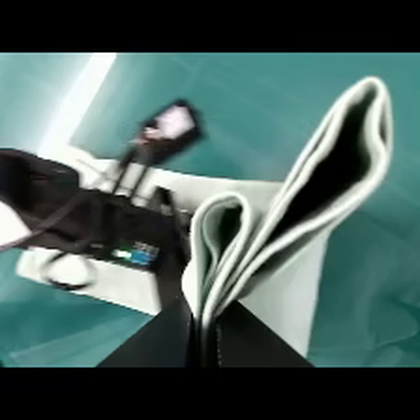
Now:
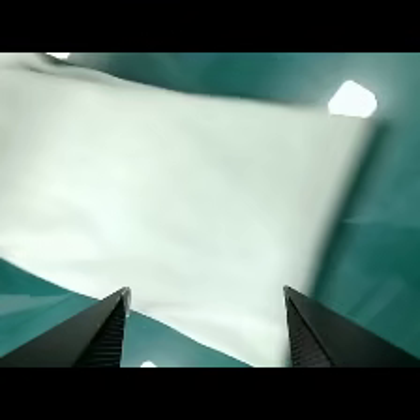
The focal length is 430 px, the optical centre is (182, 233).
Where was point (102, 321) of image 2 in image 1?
on the gripper
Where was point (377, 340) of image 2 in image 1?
on the gripper
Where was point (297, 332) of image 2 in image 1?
on the gripper
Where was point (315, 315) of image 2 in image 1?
on the gripper
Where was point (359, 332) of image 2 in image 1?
on the gripper
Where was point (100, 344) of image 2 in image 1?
on the gripper
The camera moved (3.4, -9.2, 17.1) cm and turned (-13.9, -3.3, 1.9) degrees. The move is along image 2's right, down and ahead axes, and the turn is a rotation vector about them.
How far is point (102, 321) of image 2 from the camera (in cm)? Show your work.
Same point in image 1: it moves with the camera, so can't triangulate
Estimated depth ~ 16.3 cm
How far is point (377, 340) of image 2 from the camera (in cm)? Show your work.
Same point in image 1: it moves with the camera, so can't triangulate
Estimated depth ~ 14.0 cm
